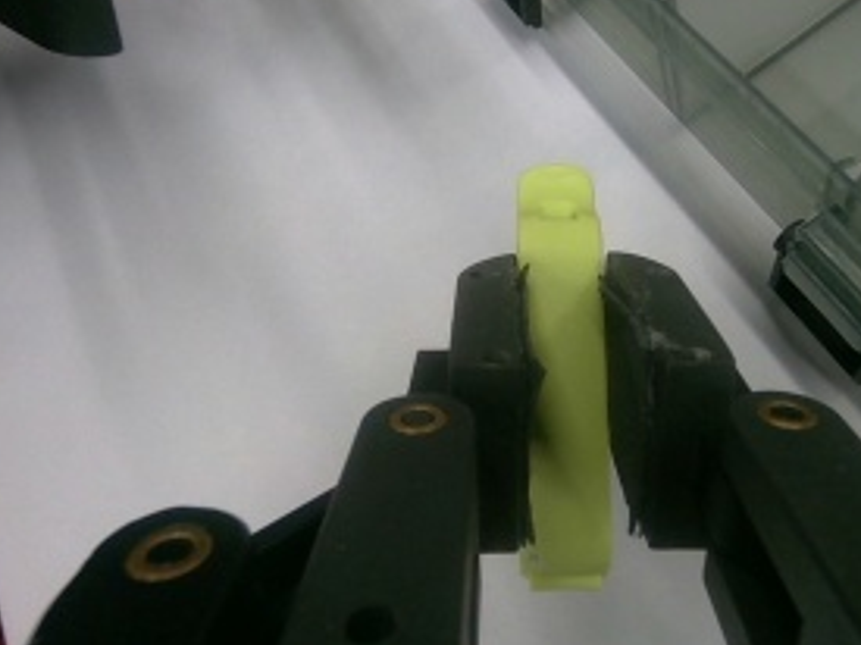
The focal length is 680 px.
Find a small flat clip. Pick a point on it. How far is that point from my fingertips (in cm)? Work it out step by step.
Where the fingertips would meet: at (565, 381), depth ≈ 11.2 cm
Small flat clip: at (561, 267), depth ≈ 9.4 cm
Ahead = object depth - fingertip depth = 9.4 - 11.2 = -1.8 cm
Right of the fingertips ≈ -0.2 cm
Down from the fingertips ≈ -1.7 cm
Total distance = √(ahead² + right² + down²) = √((-1.8)² + (-0.2)² + (-1.7)²) = 2.5 cm
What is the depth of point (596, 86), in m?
0.170
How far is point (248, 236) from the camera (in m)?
0.192
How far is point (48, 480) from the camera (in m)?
0.191
